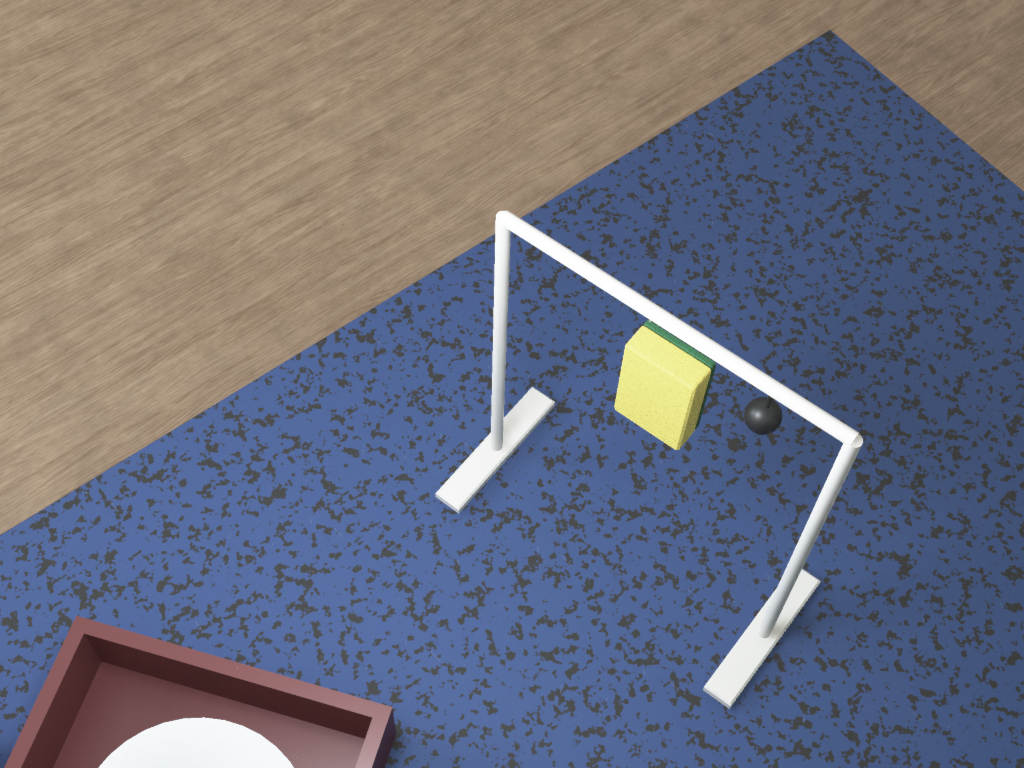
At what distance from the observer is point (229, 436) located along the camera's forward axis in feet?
4.865

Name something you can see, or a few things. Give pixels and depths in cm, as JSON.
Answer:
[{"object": "sponge", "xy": [663, 384], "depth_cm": 110.7}]

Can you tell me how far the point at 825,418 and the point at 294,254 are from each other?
1.508m

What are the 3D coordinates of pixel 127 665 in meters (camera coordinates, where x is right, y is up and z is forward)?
(-0.357, -0.262, 1.338)

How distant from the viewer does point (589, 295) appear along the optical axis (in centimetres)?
158.5

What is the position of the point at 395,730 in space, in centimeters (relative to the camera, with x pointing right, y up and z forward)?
(-10.7, -31.7, 131.7)

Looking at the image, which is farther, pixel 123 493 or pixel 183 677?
pixel 123 493

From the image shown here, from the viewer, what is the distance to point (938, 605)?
1405mm

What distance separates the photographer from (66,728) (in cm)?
130.8

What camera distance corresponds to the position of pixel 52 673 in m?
1.271

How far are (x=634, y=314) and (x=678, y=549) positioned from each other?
0.925 ft

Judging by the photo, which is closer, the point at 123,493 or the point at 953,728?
the point at 953,728

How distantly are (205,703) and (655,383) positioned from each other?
54.1cm

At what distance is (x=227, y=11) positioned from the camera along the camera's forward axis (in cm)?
270.0

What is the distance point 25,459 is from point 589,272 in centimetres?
137.0

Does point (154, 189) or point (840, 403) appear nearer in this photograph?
point (840, 403)

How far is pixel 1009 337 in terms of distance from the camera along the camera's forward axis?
1.569 meters

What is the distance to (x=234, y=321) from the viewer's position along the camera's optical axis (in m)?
2.343
